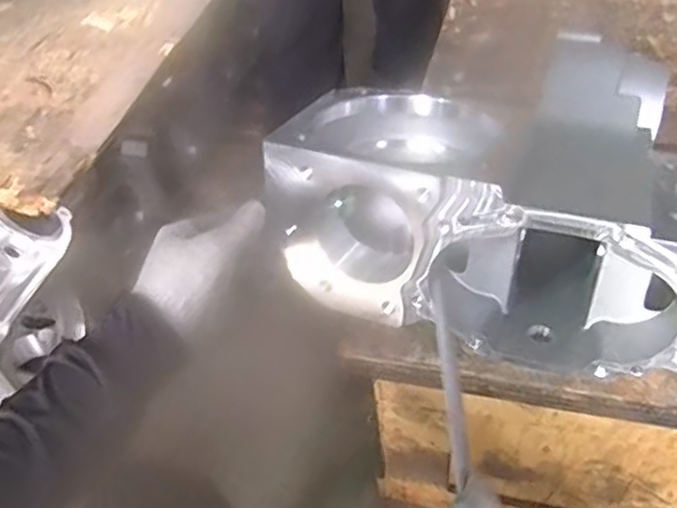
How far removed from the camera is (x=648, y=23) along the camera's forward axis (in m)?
0.930

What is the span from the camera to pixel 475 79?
0.897 m

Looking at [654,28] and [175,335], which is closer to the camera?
[175,335]

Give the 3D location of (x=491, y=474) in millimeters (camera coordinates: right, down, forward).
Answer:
(212, 303, 869)

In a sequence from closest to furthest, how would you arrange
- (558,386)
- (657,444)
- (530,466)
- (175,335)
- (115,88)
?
(175,335), (558,386), (657,444), (530,466), (115,88)

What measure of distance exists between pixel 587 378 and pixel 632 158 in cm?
20.5

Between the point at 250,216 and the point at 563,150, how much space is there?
0.952 feet

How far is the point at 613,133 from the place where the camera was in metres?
0.587

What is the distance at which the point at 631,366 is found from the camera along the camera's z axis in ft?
1.578

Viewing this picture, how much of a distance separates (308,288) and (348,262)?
0.185 ft

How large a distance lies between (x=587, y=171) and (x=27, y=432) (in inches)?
19.27

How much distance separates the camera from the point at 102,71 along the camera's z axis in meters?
1.051

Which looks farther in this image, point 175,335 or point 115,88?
point 115,88

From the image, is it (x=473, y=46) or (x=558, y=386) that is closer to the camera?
(x=558, y=386)

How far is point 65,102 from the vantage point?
1.002m

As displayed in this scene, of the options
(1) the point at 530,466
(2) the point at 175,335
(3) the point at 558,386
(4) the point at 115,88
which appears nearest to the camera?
(2) the point at 175,335

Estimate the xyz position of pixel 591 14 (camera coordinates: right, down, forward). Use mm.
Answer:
(373, -348, 963)

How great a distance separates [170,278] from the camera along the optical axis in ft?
1.505

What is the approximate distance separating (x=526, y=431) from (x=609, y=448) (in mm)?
99

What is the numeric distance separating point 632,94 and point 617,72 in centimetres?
2.5

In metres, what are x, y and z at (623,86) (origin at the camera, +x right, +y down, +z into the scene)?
(0.259, -0.150, 0.588)

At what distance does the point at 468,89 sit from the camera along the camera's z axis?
0.887 metres

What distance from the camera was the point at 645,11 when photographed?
0.947 meters
